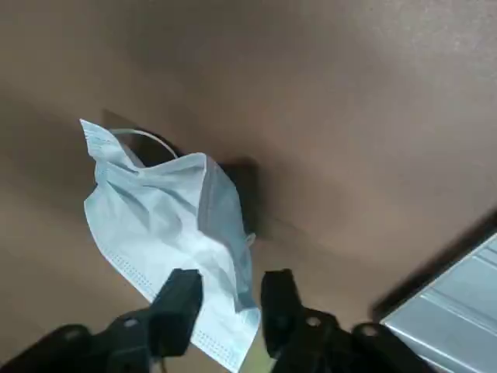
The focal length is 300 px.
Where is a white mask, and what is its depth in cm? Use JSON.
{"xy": [166, 217], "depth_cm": 20.8}
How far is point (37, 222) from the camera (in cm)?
26.3
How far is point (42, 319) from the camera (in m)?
0.354
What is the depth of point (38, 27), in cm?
17.2
